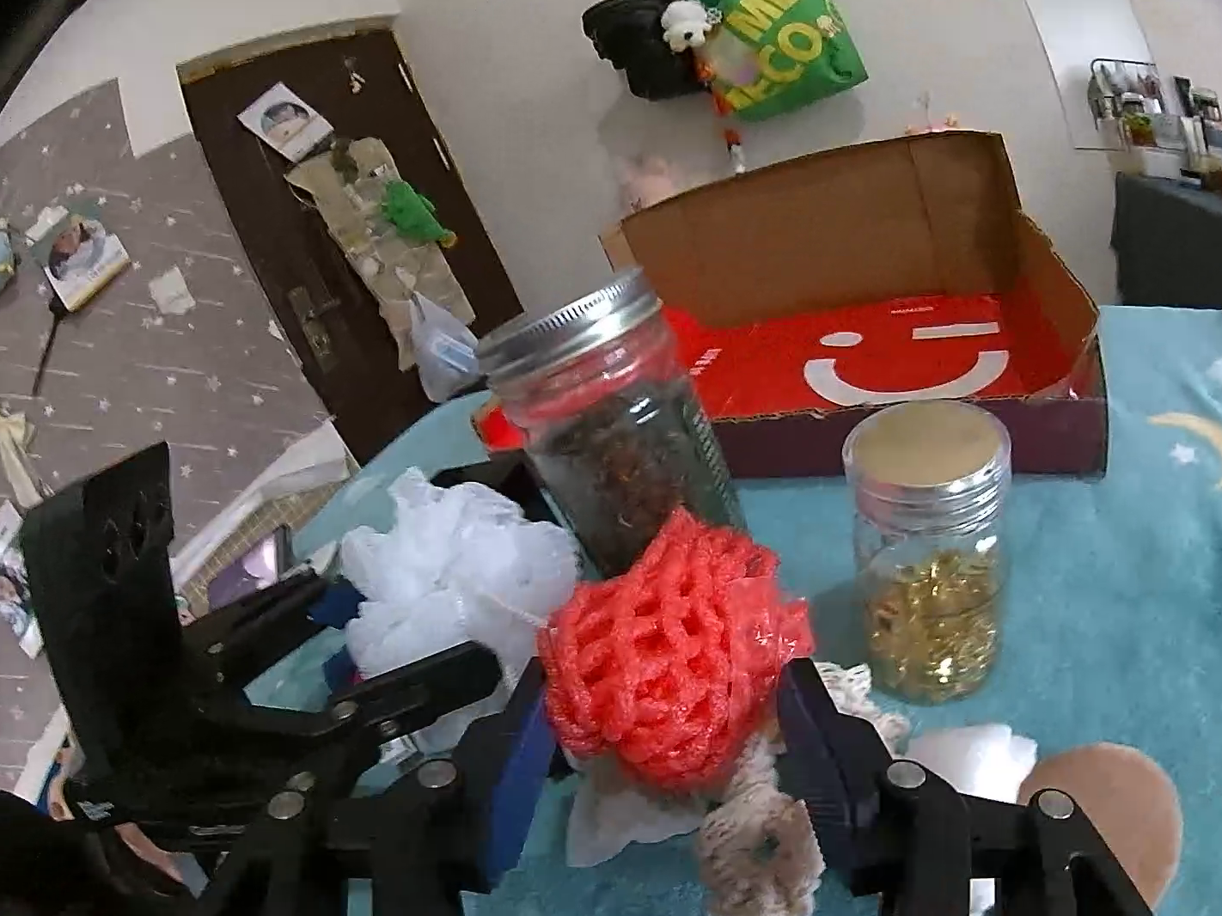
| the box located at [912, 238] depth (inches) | 13.6 |
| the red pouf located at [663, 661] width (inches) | 2.0 |
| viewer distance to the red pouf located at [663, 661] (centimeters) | 10.7 |
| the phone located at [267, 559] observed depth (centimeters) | 44.3 |
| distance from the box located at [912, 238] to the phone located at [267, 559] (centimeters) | 67.8 |
